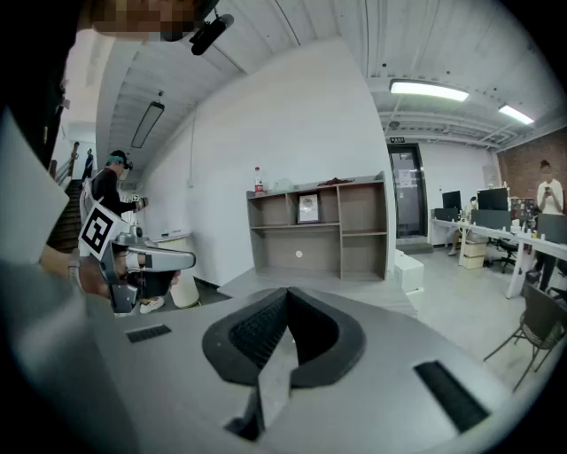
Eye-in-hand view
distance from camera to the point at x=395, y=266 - 106.1 cm
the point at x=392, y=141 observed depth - 234.6 cm
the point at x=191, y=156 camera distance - 146.8 cm
